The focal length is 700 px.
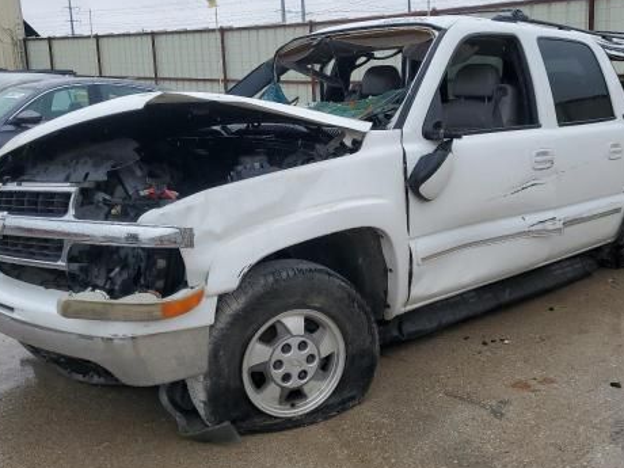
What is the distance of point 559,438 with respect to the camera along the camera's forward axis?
9.89 ft

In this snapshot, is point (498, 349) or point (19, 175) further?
point (498, 349)

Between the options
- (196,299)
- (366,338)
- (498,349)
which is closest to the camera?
(196,299)

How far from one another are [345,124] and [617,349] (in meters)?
2.15

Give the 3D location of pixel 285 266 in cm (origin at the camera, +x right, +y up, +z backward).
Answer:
(-11, -14, -299)

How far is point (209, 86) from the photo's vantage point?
51.7ft

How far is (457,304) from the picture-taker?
401 cm

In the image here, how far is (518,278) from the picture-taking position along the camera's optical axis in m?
4.45

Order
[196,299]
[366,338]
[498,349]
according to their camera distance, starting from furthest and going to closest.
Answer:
[498,349] → [366,338] → [196,299]

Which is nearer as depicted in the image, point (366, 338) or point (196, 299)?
point (196, 299)

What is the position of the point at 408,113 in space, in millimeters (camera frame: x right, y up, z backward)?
(478, 594, -3415)

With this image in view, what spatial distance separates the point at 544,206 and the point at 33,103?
6640mm

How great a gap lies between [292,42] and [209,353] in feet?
9.02

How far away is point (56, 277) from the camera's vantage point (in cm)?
316

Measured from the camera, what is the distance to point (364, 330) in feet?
10.6

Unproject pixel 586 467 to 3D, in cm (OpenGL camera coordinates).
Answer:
(111, -94, -278)

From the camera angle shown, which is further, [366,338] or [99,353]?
[366,338]

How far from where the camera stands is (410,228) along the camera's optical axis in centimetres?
340

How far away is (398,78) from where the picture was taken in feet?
14.0

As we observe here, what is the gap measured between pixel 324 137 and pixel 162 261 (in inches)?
40.6

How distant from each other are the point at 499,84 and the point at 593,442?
6.96 feet

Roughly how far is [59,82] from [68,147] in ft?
19.5

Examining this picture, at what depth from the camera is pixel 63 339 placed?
277cm
